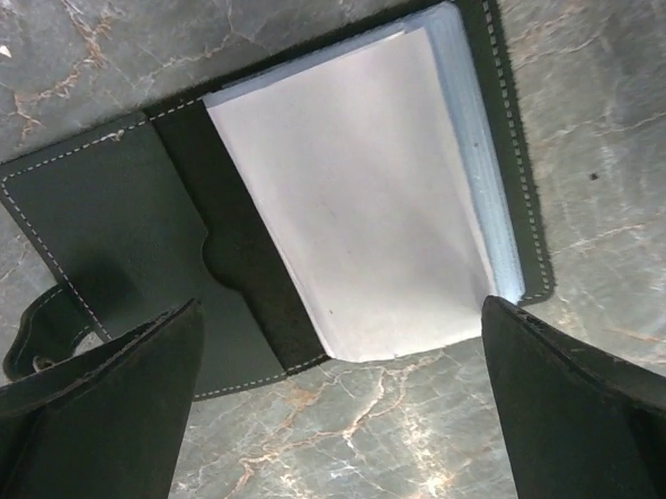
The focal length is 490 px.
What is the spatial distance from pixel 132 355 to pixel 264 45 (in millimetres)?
89

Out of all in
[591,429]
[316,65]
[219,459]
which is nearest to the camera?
[591,429]

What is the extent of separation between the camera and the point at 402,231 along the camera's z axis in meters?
0.140

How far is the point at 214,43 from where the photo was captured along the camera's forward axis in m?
0.136

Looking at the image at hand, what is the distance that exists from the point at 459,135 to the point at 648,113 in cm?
6.3

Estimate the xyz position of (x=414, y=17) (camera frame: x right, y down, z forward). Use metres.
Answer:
(0.020, -0.058, 0.120)

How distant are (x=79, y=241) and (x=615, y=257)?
0.182 m

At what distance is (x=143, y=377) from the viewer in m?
0.104

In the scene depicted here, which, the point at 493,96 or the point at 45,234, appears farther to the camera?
the point at 45,234

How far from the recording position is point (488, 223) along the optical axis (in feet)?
0.465

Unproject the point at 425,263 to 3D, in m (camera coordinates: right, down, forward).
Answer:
(0.028, 0.004, 0.144)

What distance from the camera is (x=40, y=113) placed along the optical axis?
14.7cm

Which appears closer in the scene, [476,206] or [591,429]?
[591,429]

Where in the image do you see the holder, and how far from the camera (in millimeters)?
[122, 225], 162 millimeters

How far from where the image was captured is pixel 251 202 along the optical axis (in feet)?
0.500

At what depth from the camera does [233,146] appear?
0.138 metres

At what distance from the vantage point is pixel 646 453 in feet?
0.214

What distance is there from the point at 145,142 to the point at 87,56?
27 millimetres
